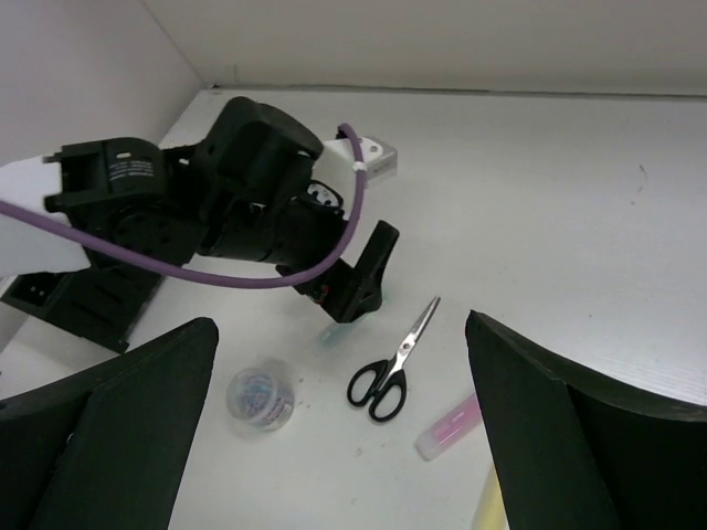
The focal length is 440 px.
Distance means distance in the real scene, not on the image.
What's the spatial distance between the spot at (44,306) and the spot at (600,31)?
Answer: roughly 762 mm
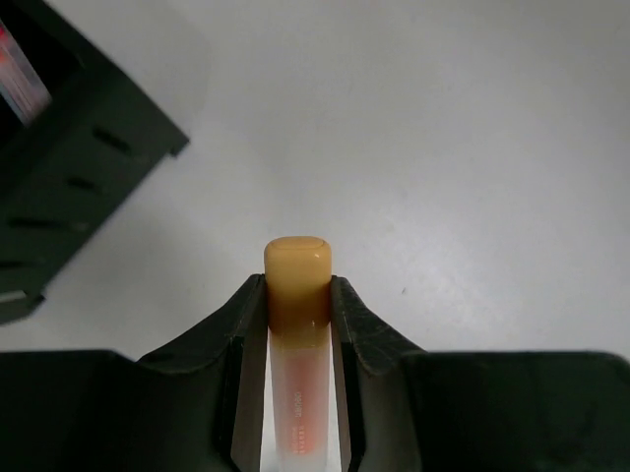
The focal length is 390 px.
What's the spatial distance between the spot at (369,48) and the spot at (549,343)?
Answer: roughly 293 mm
